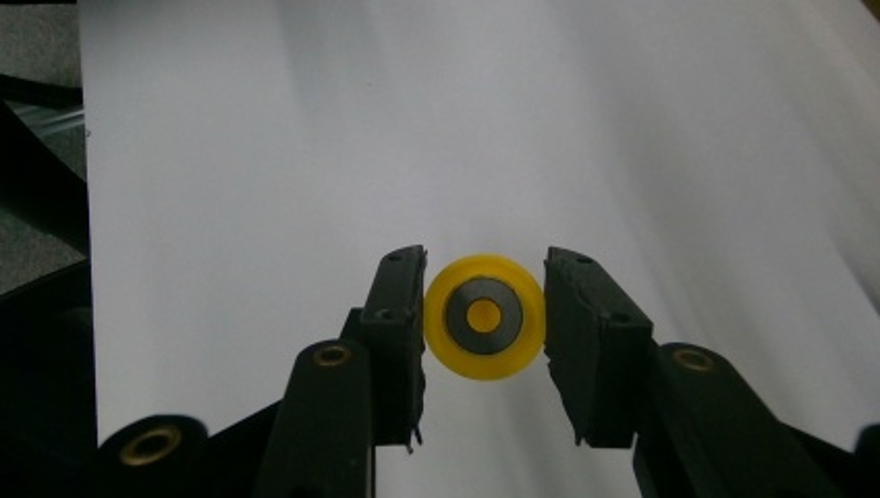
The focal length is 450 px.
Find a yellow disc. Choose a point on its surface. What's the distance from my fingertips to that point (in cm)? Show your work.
Where the fingertips would meet: pixel (475, 275), depth ≈ 11.2 cm
Yellow disc: pixel (484, 368), depth ≈ 8.5 cm
Forward = object depth - fingertip depth = 8.5 - 11.2 = -2.7 cm
Right of the fingertips ≈ 0.0 cm
Down from the fingertips ≈ 1.6 cm
Total distance = sqrt(forward^2 + right^2 + down^2) = sqrt((-2.7)^2 + 0.0^2 + 1.6^2) = 3.1 cm
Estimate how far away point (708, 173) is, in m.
0.169
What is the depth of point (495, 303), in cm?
8.6
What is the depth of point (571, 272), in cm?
8.5
